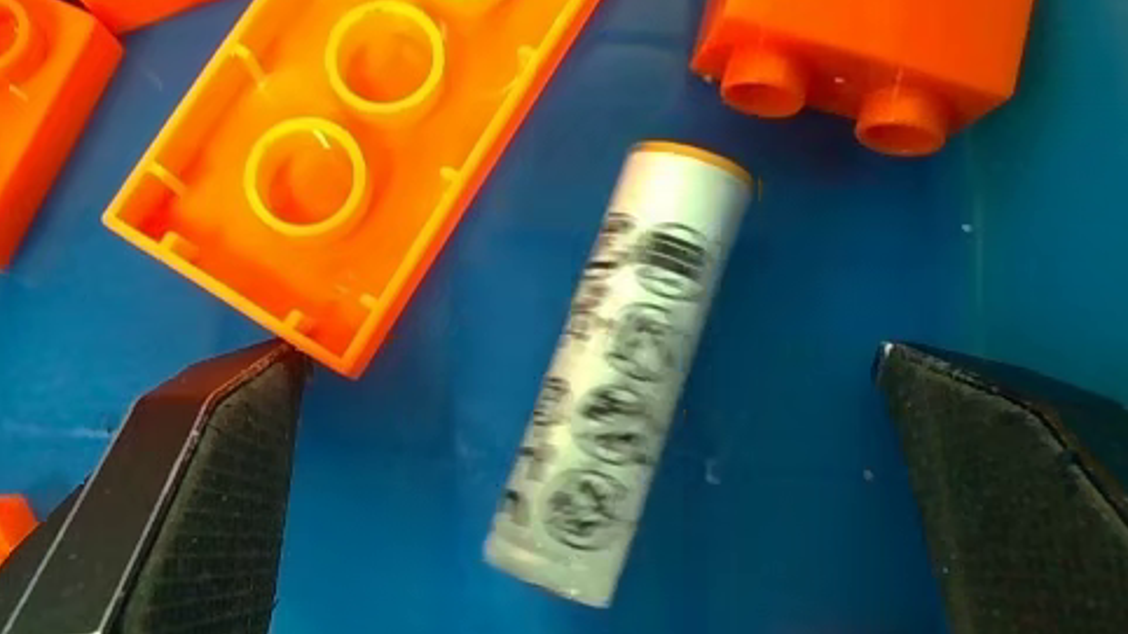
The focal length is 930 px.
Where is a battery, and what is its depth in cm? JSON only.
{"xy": [611, 389], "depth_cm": 9.2}
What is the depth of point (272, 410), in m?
0.083
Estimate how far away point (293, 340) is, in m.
0.093
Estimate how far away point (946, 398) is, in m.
0.086
